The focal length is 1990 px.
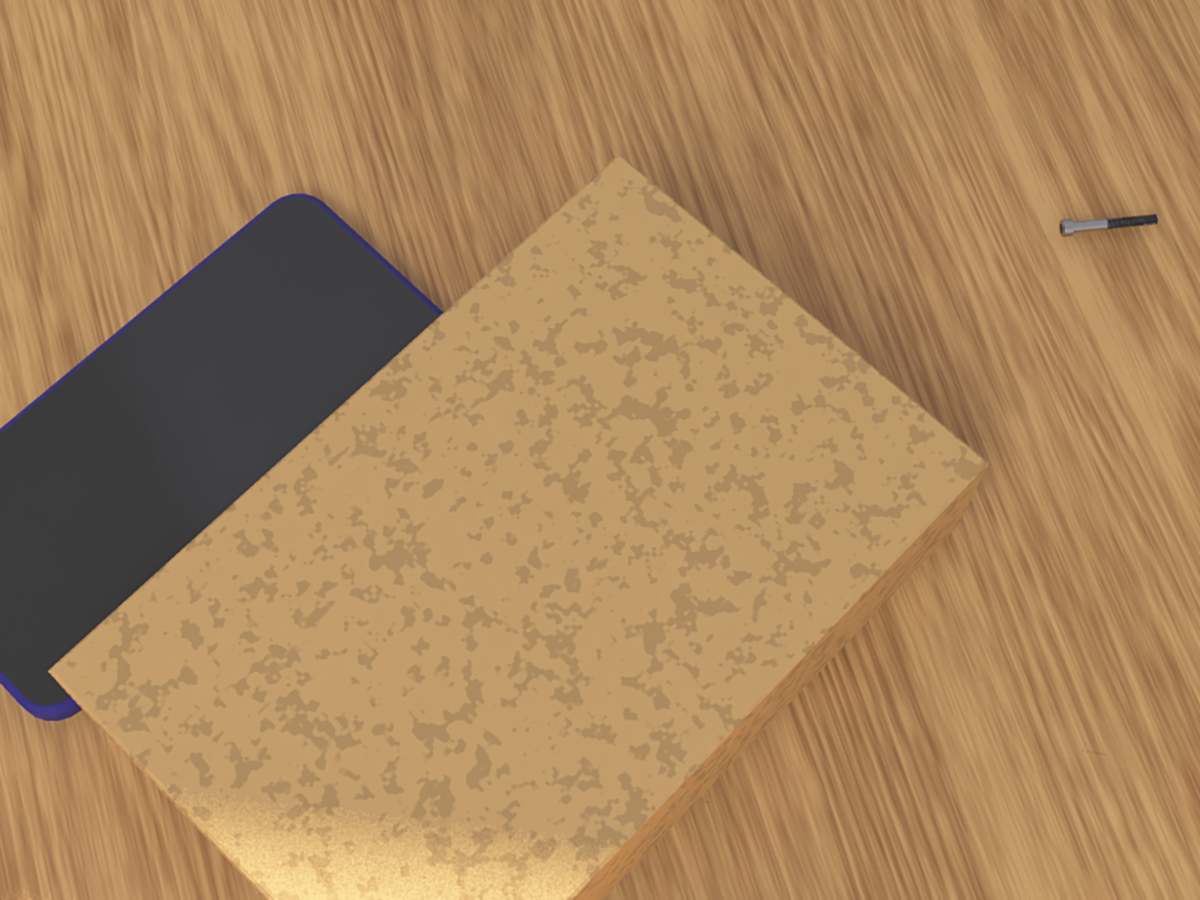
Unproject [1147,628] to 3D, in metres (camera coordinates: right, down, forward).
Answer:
(0.134, 0.044, 0.485)

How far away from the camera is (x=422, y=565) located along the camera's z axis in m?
0.44

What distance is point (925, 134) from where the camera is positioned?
53.8 centimetres

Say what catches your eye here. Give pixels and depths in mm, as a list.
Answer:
- phone (182, 423): 495 mm
- box (529, 575): 442 mm

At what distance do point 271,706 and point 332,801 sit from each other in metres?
0.03

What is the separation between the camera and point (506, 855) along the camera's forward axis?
419 millimetres

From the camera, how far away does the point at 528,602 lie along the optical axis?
440 mm

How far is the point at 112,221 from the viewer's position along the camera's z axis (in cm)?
52.6

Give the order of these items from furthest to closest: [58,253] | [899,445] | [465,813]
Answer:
[58,253] → [899,445] → [465,813]

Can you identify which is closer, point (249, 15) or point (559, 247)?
point (559, 247)

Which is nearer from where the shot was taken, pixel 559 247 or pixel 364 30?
pixel 559 247

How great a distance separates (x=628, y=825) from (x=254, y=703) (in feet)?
0.28

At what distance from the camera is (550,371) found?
0.46 metres

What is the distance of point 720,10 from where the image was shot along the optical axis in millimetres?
553

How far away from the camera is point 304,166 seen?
53.3 cm

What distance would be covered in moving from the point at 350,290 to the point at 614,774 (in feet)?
0.51

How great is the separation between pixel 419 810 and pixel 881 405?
14.0 centimetres

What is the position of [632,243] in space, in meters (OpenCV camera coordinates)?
(0.008, -0.049, 0.474)
